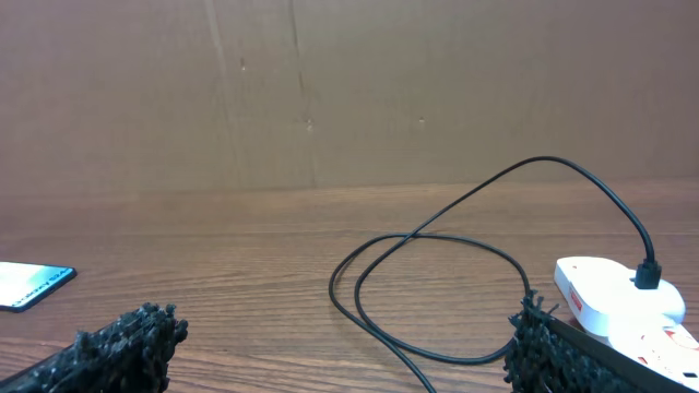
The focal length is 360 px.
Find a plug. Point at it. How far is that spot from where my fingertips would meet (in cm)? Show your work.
Where the fingertips would meet: pixel (345, 325), depth ~ 9.5 cm
Plug: pixel (650, 274), depth ~ 26.5 cm
Ahead = object depth - fingertip depth = 26.5 - 9.5 = 17.0 cm
Right of the fingertips ~ 23.0 cm
Down from the fingertips ~ 2.5 cm
Straight-line distance = sqrt(ahead**2 + right**2 + down**2) = sqrt(17.0**2 + 23.0**2 + 2.5**2) = 28.7 cm
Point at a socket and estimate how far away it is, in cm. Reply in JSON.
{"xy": [612, 286], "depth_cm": 28.3}
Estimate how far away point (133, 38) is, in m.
0.607
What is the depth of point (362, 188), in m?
0.645
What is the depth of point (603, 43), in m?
0.504
